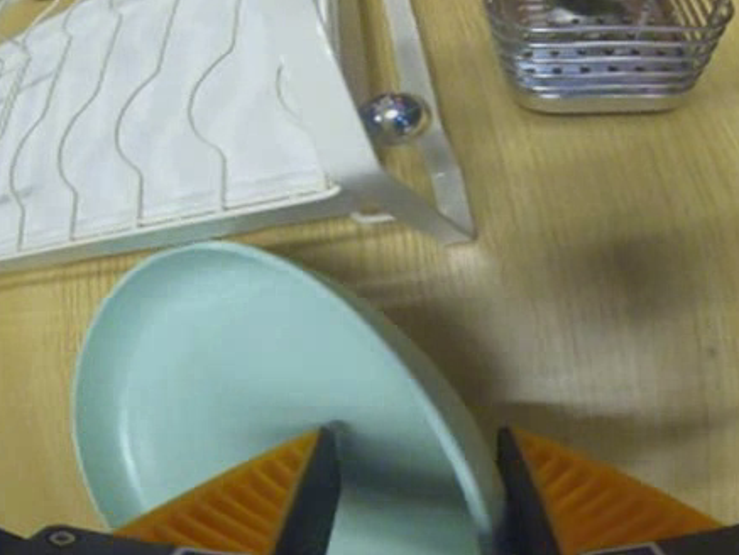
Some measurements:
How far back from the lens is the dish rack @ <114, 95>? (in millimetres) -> About 296 millimetres.
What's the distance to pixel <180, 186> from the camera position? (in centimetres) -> About 26.6 centimetres.
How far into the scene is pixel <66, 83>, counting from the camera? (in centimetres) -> About 31.7 centimetres.
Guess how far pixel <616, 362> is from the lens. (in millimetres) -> About 183 millimetres.
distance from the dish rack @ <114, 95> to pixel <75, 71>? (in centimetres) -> About 6.0 centimetres.
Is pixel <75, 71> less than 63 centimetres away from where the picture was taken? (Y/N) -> Y.
